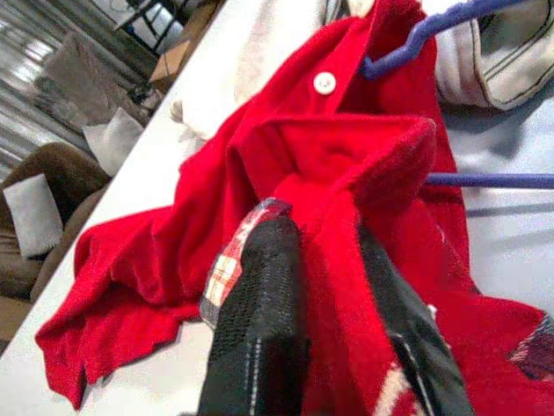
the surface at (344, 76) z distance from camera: 5.7 in.
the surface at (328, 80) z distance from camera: 5.9 in.
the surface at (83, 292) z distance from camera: 12.8 in.
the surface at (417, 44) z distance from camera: 5.4 in.
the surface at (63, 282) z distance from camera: 21.9 in.
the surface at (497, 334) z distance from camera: 4.7 in.
